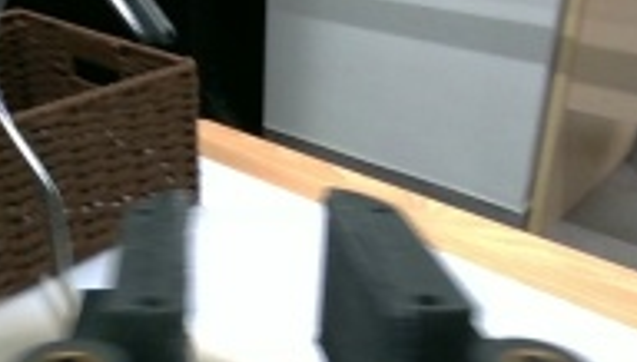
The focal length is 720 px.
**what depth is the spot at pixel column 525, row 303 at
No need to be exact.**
approximately 477 mm

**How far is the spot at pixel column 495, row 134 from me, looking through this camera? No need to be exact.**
approximately 1644 mm

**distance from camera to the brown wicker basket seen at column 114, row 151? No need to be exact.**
approximately 494 mm

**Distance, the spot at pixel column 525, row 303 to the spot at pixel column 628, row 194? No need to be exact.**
approximately 1564 mm

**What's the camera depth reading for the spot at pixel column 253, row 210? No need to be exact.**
approximately 574 mm

